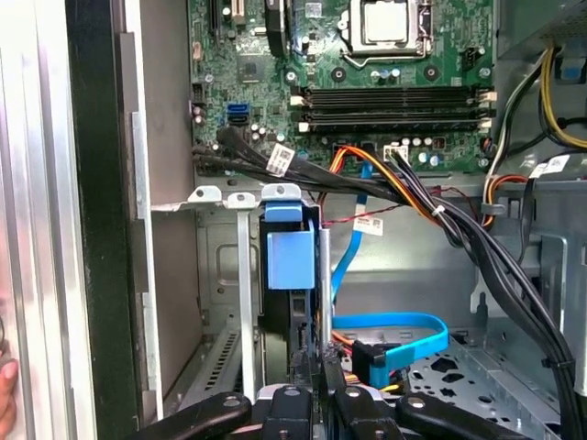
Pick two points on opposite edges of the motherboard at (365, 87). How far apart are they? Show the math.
Real size ~ 23.8 cm
Edge pixels: (193, 87), (491, 87)
Size in pixels = 491 - 193 = 298 px
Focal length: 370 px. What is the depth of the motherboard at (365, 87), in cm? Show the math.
Distance from the camera = focal length * real size / size in pixels = 370 * 23.8 / 298 = 29.6 cm
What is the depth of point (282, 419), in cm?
9.8
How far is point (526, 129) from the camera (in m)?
0.30
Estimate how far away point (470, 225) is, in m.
0.24
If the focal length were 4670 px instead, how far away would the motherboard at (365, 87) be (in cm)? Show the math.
Distance from the camera = focal length * real size / size in pixels = 4670 * 23.8 / 298 = 373.0 cm
